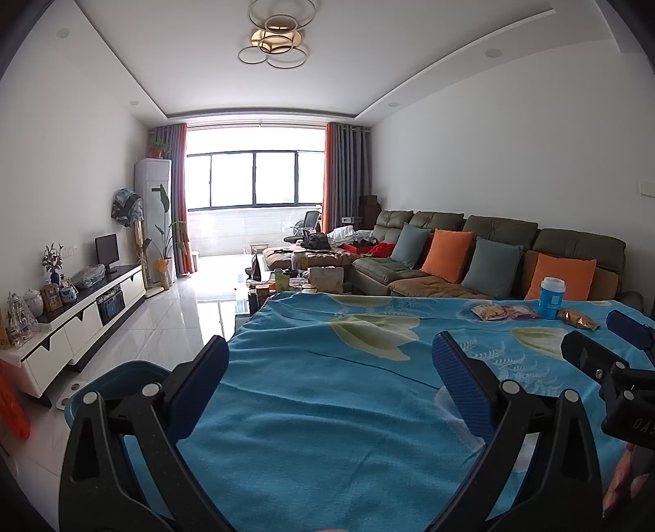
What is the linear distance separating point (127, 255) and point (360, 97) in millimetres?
3446

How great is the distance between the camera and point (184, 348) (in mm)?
1458

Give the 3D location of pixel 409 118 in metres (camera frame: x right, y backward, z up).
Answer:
(0.972, -2.680, 1.816)

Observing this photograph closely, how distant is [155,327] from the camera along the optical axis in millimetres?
1666

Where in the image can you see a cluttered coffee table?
(303, 278)

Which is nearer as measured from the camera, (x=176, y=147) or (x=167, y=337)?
(x=167, y=337)

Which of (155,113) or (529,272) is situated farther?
(155,113)

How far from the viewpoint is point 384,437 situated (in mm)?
160

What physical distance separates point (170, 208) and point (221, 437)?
3517 millimetres

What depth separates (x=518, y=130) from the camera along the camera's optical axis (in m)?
1.329

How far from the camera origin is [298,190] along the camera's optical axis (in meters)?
4.689

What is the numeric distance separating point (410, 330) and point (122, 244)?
311.2 cm

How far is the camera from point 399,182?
10.015 ft

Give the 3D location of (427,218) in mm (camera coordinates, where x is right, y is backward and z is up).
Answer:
(920, -2296, 435)

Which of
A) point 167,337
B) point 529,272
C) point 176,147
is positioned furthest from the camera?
point 176,147

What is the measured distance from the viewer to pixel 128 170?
2.229 metres

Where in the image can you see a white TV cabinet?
[82, 315]

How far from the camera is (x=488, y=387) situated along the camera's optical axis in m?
0.065

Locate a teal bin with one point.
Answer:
[119,379]

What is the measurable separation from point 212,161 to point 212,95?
1.945m
